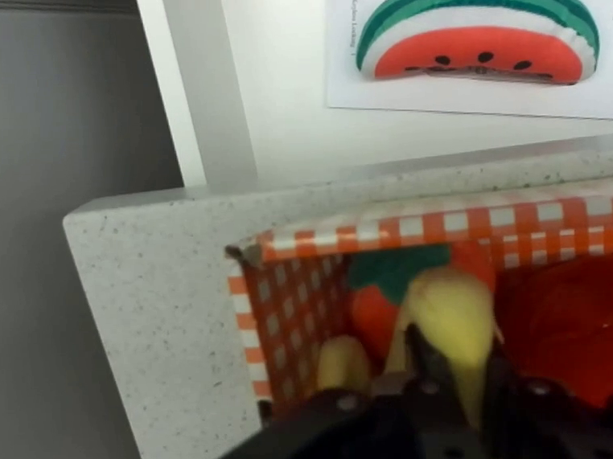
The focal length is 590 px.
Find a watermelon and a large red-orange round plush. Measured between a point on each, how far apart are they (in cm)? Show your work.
Watermelon: at (506, 35), depth: about 30.7 cm
Large red-orange round plush: at (610, 321), depth: about 18.1 cm
Offset in the image plane: about 14.2 cm
Depth offset = 30.7 - 18.1 = 12.6 cm
Total distance = sqrt(offset in the image plane^2 + depth offset^2) = sqrt(14.2^2 + 12.6^2) = 19.0 cm
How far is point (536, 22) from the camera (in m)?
0.304
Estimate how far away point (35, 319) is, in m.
0.350
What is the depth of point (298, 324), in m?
0.182
